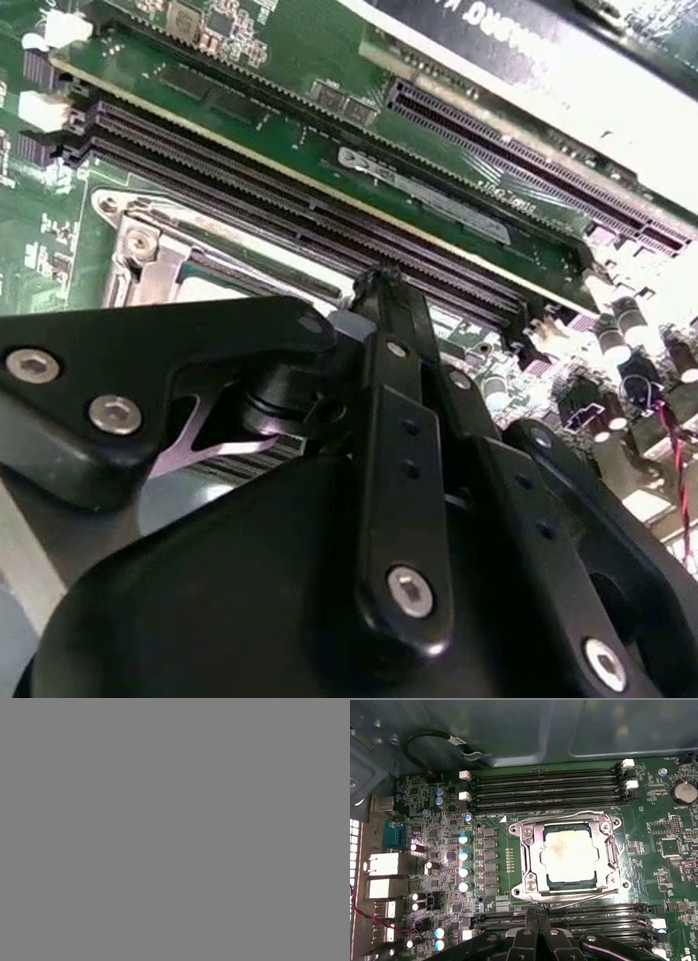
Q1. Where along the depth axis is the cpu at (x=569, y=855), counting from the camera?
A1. ~7.3 inches

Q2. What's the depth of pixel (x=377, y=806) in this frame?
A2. ~7.1 inches

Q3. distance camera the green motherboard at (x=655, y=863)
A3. ~7.5 inches

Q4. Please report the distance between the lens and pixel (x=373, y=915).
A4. ~6.8 inches

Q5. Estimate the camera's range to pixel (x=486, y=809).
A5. ~7.9 inches

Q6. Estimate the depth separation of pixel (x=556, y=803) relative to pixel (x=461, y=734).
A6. ~1.3 inches

